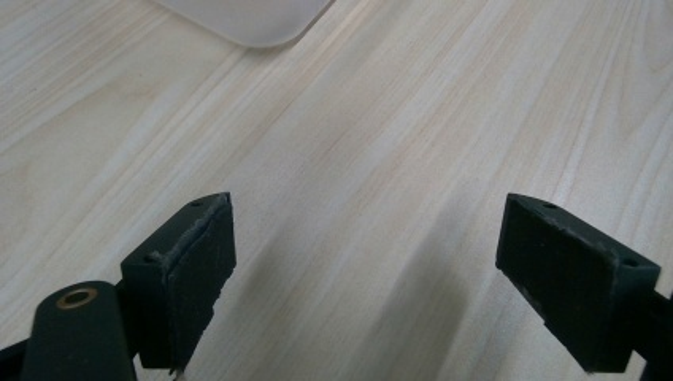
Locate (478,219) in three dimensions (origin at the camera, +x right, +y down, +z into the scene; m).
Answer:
(0.052, 0.011, 0.126)

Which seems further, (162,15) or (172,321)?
(162,15)

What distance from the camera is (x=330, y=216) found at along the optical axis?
125mm

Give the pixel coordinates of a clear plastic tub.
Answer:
[246,16]

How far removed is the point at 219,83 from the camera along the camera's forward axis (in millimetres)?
146

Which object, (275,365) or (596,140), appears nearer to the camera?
(275,365)

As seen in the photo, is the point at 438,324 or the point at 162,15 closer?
the point at 438,324

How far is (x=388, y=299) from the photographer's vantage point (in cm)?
11.5

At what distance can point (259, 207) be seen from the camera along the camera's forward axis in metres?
0.13

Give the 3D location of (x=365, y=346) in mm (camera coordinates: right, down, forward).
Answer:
(9, 50, 109)

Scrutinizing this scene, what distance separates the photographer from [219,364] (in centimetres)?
10.6

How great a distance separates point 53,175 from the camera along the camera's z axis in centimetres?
12.8

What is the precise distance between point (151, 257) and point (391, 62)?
0.413ft

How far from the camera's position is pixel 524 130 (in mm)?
140

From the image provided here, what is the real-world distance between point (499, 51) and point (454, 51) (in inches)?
0.81

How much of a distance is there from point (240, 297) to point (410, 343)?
0.06 meters

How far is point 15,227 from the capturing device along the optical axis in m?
0.12

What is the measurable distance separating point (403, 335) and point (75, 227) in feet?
0.39
